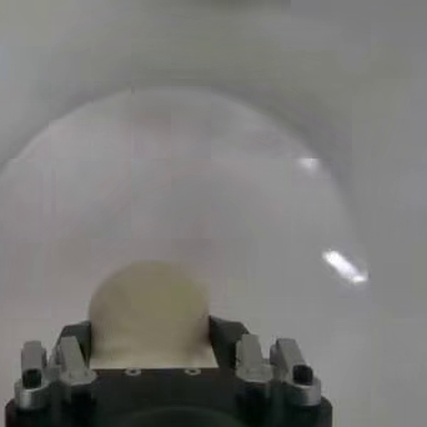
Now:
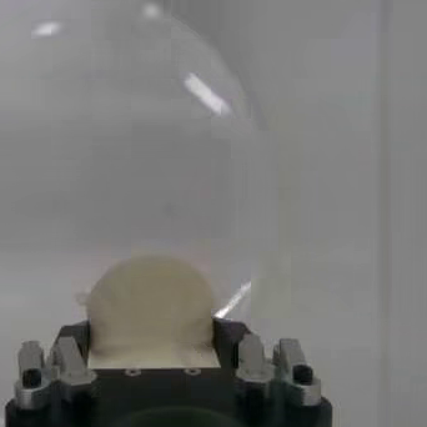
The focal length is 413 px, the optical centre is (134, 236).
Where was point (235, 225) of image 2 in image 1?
[325, 333]
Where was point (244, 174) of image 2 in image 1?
[339, 283]
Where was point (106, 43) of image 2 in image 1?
[222, 149]
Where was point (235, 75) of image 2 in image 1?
[338, 184]
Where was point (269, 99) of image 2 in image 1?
[368, 209]
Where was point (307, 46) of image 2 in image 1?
[410, 159]
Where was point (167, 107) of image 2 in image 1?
[272, 213]
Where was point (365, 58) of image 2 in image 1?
out of view
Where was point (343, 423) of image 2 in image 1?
out of view
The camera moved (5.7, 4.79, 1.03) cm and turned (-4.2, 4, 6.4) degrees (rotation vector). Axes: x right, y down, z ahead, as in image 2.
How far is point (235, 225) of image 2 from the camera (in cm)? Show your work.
Match in image 1: (325, 333)
Lens distortion: small
Without the rotation = (325, 333) rotated by (4.2, -4, -6.4) degrees = (296, 280)
Disparity in x = 296 - 235 = 61 px
Pixels from centre = 296 - 134 = 162 px
Depth = (focal length * move right - pixels from centre * move ahead) / disparity = (413 * 5.7 - 162 * 1.03) / 61 = (2354.1 - 166.86) / 61 = 2187.24 / 61 = 35.9 cm
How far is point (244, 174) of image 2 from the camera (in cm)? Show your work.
Match in image 1: (339, 283)
Lens distortion: small
Without the rotation = (339, 283) rotated by (4.2, -4, -6.4) degrees = (306, 231)
Disparity in x = 306 - 244 = 62 px
Pixels from centre = 306 - 134 = 172 px
Depth = (focal length * move right - pixels from centre * move ahead) / disparity = (413 * 5.7 - 172 * 1.03) / 62 = (2354.1 - 177.16) / 62 = 2176.94 / 62 = 35.1 cm
